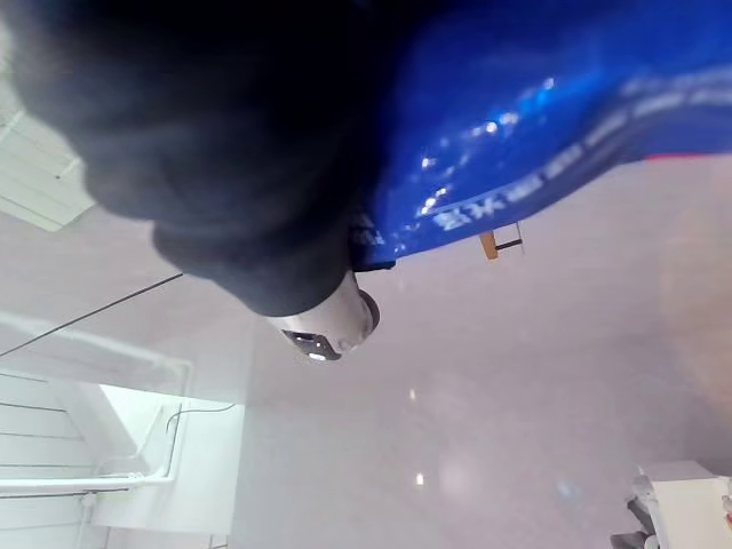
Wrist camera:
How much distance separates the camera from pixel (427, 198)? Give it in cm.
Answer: Approx. 11.0 cm.
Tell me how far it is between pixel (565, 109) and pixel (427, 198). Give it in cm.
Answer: Approx. 4.1 cm.
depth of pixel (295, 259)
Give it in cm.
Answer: Approx. 8.4 cm.
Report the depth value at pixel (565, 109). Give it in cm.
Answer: Approx. 8.7 cm.
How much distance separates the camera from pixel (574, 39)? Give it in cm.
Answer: Approx. 7.8 cm.
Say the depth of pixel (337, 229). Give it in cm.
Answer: Approx. 8.7 cm.
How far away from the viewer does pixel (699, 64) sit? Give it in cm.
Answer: Approx. 8.0 cm.
